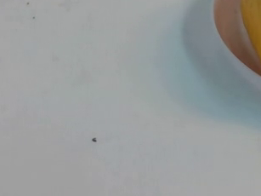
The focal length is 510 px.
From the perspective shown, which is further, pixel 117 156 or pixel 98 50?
pixel 98 50

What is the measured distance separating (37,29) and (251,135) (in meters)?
0.172

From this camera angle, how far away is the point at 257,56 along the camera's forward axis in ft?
1.053

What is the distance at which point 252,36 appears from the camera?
0.315 m

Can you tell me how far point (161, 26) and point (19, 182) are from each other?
15.1cm

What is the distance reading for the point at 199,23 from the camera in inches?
14.13

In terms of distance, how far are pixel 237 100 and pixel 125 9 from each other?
12.1 cm

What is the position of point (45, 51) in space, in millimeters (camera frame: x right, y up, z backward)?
(-57, 31, -348)

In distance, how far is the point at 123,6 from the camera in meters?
0.381

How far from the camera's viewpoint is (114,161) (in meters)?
0.274

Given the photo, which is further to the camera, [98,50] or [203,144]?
[98,50]

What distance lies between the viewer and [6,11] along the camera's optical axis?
387 millimetres

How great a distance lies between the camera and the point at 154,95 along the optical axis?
0.309 meters

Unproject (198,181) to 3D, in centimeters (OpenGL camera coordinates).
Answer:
(3.4, -4.2, -26.1)

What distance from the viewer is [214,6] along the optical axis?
35.5cm

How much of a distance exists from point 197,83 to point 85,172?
91 millimetres

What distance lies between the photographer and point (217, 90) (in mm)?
308

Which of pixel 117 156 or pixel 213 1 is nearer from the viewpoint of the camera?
pixel 117 156

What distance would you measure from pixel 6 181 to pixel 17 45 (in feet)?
0.380

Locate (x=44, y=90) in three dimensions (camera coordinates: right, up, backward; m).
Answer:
(-0.053, 0.004, -0.319)

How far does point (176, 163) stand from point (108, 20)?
13.9 centimetres
